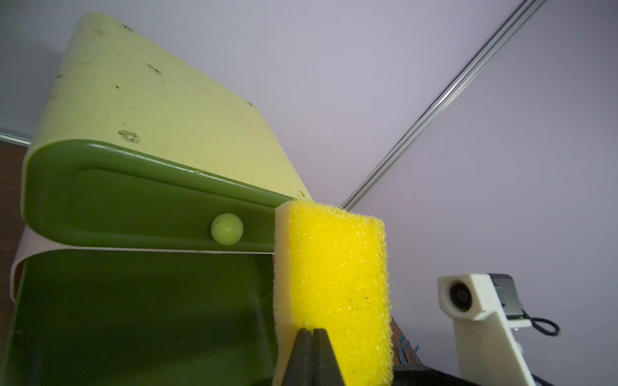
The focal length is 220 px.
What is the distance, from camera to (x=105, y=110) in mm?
123

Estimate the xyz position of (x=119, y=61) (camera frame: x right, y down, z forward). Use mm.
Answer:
(-149, -106, 170)

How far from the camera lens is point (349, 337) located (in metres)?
0.10

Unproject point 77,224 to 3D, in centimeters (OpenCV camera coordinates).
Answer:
(-12.3, 1.0, 11.5)

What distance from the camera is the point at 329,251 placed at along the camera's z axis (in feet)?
0.34

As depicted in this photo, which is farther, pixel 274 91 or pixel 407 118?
pixel 407 118

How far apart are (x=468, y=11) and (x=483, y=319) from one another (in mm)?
699

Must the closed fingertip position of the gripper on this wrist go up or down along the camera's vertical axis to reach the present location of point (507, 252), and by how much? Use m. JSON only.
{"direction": "down", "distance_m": 0.062}

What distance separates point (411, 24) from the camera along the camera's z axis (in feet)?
1.59

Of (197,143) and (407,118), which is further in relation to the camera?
(407,118)

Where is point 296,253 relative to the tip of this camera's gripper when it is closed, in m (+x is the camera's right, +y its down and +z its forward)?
(-0.005, -0.030, 0.000)

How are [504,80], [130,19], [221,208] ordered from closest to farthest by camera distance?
[221,208], [130,19], [504,80]

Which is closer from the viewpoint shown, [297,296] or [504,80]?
[297,296]

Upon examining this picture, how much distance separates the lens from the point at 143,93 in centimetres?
16.0

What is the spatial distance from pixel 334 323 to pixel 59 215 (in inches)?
5.71

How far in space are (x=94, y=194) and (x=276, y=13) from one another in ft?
1.27

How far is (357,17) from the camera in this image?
0.42 m

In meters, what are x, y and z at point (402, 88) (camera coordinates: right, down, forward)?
(0.262, -0.303, 0.601)

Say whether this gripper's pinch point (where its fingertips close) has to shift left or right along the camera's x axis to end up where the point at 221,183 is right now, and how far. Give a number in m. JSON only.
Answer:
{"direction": "left", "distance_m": 0.059}

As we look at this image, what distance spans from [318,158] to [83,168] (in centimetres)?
55.6

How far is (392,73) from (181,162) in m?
0.59

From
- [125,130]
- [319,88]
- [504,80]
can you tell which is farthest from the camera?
[504,80]

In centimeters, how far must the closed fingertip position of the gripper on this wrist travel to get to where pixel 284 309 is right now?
1.5

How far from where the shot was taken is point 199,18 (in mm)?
321

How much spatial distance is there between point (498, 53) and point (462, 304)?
771 mm

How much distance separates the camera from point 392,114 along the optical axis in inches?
25.61

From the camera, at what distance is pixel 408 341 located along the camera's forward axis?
59.7cm
